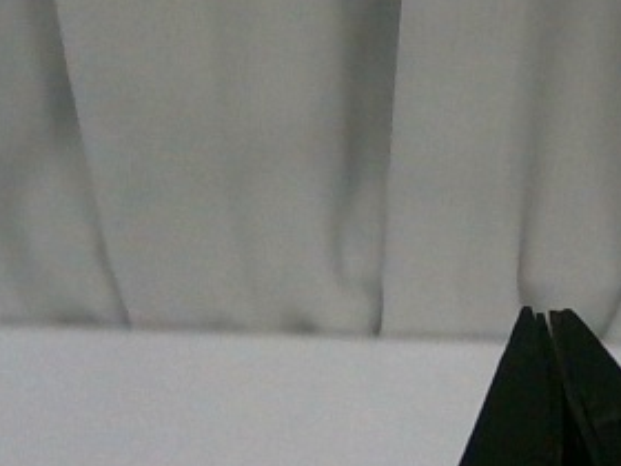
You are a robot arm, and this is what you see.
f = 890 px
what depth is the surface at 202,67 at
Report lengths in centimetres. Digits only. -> 37.7
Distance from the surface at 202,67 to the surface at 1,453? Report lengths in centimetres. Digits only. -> 22.8
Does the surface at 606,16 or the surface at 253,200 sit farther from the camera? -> surface at 253,200
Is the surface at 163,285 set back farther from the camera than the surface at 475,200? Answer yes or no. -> yes
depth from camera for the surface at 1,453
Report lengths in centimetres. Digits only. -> 47.5
